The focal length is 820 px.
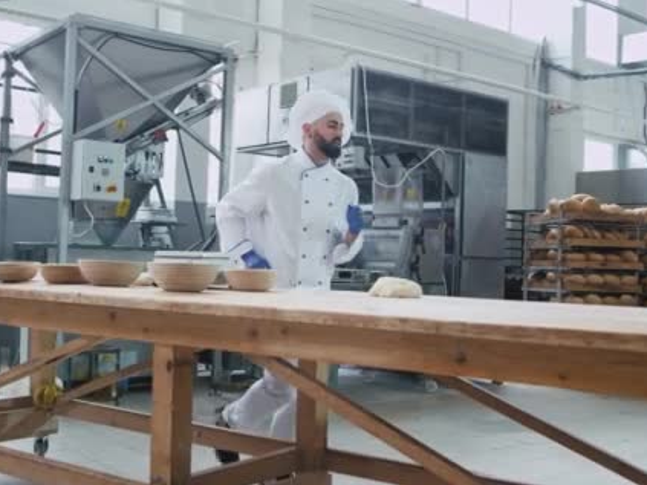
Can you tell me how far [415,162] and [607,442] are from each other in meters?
2.82

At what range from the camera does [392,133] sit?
19.2 feet

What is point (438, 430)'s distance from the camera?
4195 mm

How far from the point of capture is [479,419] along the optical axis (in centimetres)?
451

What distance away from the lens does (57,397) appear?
307cm

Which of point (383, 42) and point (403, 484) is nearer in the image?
point (403, 484)

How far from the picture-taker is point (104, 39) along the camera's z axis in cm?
473

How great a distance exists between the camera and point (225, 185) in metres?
5.27

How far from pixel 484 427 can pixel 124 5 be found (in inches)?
188

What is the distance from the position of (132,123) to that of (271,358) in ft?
12.1

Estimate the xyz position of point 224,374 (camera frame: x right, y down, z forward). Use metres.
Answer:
(-0.64, 0.84, 5.24)

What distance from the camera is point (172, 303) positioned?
65.5 inches

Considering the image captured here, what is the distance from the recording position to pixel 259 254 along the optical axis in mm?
3063

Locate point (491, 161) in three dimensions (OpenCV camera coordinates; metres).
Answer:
(1.34, -0.65, 6.51)

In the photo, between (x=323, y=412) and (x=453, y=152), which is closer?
(x=323, y=412)

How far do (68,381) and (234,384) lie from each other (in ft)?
3.40

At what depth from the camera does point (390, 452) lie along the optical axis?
11.9 feet

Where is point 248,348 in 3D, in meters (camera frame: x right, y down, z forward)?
(-0.15, 0.21, 1.64)

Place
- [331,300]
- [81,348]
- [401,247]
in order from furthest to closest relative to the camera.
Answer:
1. [401,247]
2. [81,348]
3. [331,300]

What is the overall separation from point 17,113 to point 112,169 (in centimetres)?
232

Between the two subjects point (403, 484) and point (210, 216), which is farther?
point (210, 216)

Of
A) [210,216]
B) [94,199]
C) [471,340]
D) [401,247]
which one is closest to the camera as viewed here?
[471,340]

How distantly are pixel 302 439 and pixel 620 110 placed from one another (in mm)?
10132
